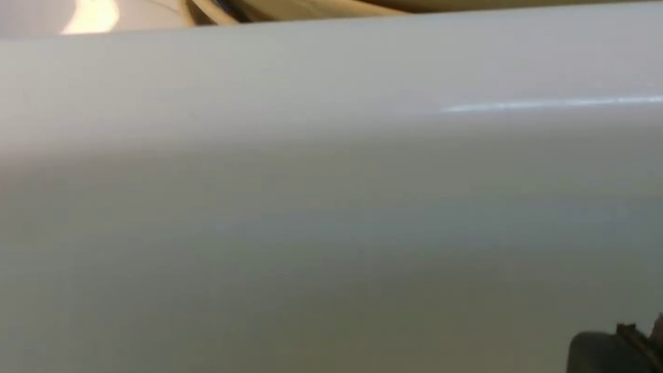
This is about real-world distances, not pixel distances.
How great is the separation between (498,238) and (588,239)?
19mm

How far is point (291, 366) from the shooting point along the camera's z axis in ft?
0.684

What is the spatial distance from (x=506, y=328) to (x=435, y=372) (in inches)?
1.00

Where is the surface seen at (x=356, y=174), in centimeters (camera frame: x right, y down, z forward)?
(0.5, -0.2, 15.5)

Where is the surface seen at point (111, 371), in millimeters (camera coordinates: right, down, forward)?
(-54, 45, 205)

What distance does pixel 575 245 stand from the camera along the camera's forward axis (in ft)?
0.580

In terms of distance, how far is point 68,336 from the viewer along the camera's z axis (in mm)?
191

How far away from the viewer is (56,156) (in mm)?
146

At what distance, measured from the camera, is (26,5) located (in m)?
0.313

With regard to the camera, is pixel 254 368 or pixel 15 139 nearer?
pixel 15 139

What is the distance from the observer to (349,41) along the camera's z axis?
0.161 m

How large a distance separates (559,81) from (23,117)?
95mm

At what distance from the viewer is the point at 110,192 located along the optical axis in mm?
154

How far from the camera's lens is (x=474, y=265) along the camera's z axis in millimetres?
180

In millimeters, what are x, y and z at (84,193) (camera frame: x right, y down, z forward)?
(-45, 1, 154)

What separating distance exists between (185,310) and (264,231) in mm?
33

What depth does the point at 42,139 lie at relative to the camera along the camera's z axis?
0.474ft

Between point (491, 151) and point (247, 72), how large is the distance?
0.047 meters

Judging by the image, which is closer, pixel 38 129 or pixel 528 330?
pixel 38 129

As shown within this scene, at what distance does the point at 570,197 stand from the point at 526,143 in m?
0.020

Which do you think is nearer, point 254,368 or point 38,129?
point 38,129
